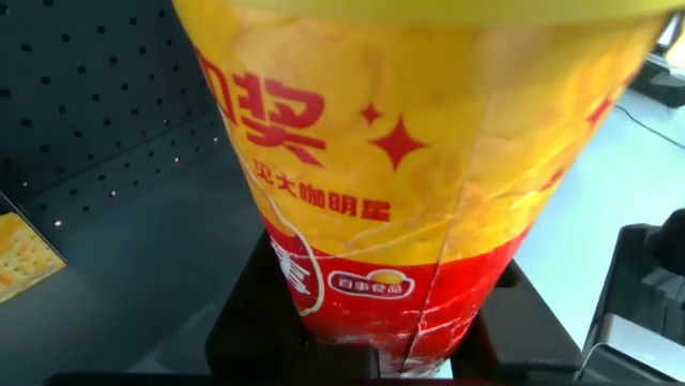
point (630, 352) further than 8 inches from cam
yes
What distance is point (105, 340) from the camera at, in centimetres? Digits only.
26.8
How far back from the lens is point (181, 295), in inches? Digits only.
11.8
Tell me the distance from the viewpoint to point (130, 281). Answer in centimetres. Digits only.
30.1
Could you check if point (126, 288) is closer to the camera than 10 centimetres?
no
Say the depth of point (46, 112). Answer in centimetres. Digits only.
26.1
